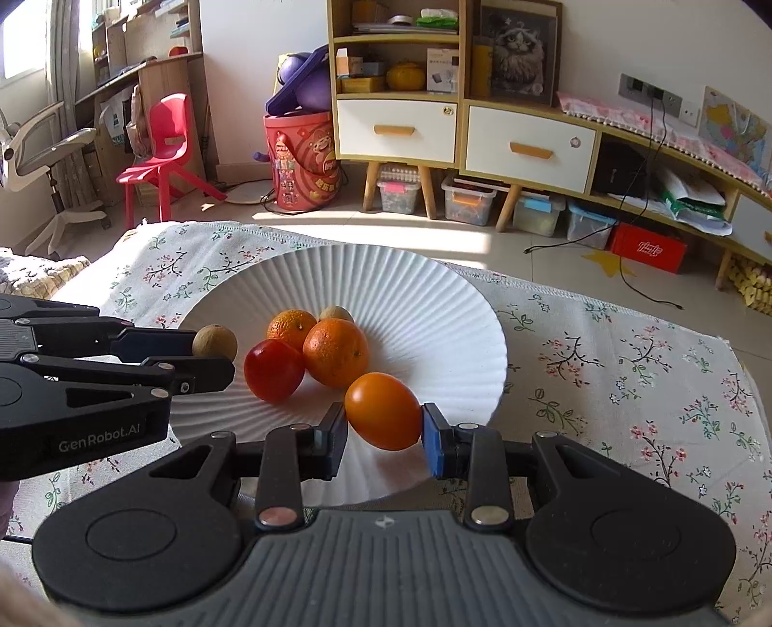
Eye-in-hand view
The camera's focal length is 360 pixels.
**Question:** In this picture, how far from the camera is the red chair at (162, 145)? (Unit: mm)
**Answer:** 1145 mm

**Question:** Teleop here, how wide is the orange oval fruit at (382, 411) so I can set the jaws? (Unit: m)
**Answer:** 0.034 m

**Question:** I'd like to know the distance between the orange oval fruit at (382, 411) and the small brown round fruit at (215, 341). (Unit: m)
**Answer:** 0.102 m

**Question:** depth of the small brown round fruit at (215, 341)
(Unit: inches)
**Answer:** 6.9 in

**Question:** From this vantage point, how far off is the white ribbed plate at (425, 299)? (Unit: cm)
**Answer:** 25.1 cm

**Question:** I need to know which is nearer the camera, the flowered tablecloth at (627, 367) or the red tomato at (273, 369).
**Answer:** the red tomato

